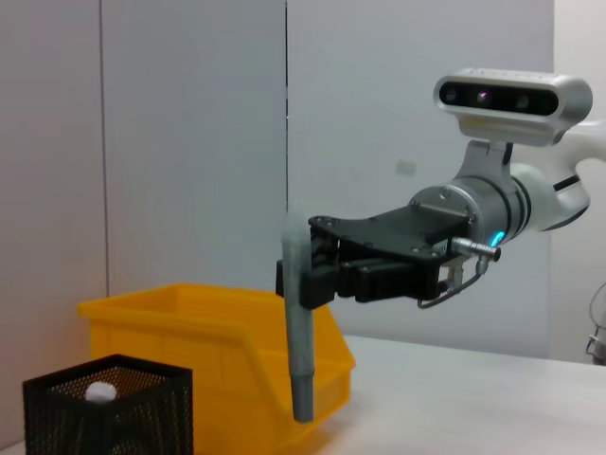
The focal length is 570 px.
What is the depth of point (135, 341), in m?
0.506
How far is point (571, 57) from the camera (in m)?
2.172
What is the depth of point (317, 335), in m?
0.562
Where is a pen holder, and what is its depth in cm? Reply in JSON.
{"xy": [109, 418], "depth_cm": 31.0}
